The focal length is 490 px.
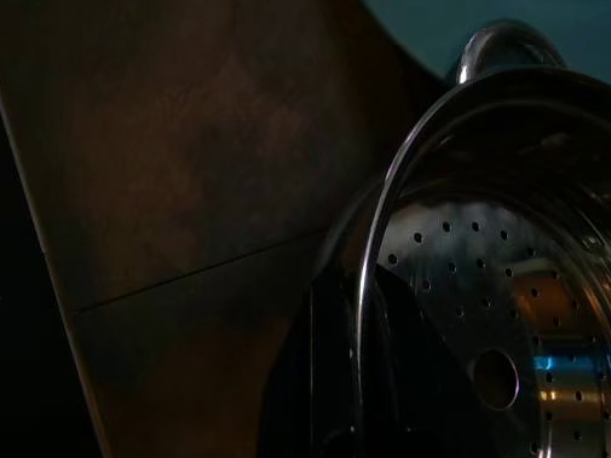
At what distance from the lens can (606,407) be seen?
0.211 meters

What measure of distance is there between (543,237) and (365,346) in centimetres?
16.5

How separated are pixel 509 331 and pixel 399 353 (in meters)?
0.153

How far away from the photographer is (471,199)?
22.4 cm

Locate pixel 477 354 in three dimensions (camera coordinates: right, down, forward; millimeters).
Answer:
(73, 53, 209)

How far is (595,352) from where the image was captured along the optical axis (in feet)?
0.703

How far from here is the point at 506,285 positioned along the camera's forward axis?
0.710 feet

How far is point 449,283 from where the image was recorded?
8.82 inches

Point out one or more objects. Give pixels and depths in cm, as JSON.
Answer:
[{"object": "steamer pot", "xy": [529, 329], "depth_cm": 21.4}]

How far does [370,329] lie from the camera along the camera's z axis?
0.087 m

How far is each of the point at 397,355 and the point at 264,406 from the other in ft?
0.076

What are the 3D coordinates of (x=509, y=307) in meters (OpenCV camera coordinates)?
(0.090, 0.034, 0.215)

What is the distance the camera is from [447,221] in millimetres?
233

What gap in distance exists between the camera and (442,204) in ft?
0.761
